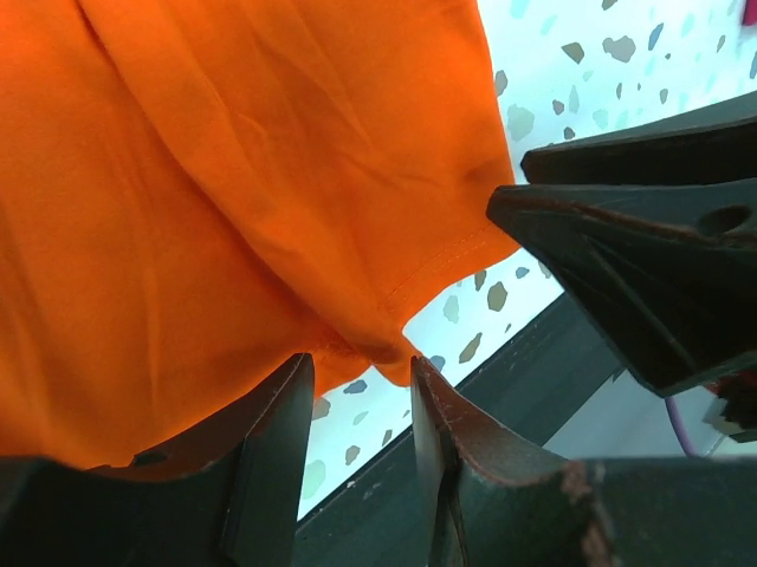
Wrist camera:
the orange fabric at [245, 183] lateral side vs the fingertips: left
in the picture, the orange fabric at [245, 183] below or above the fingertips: above
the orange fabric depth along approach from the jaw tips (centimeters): 2.3
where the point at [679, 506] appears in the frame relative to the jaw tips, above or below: below
